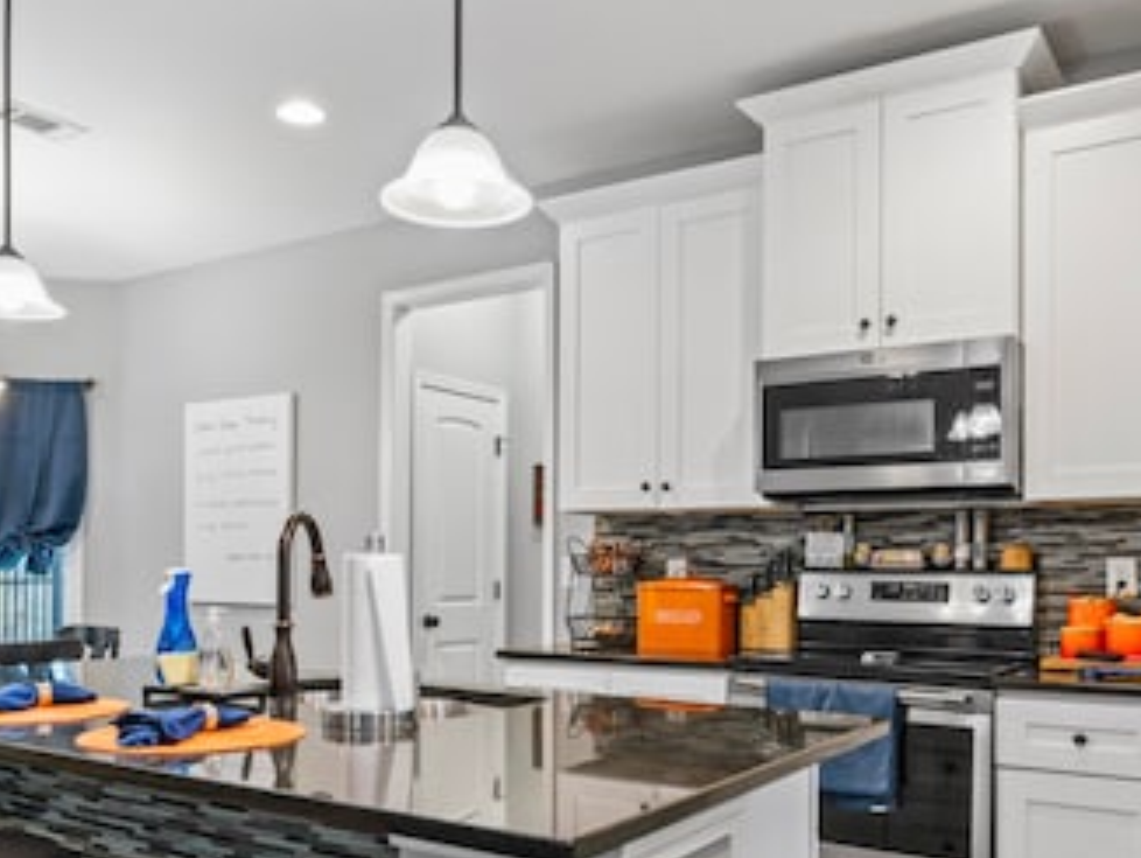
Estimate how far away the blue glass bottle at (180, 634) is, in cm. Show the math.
Edge pixels: (178, 568), (177, 686)
Actual size ≈ 24.0 cm
Size in the image = √((178 - 177)² + (686 - 568)²) = 118 px
Focal length ≈ 1140 px
Depth = focal length · actual size / size in the image = 1140 · 24.0 / 118 = 231.9 cm
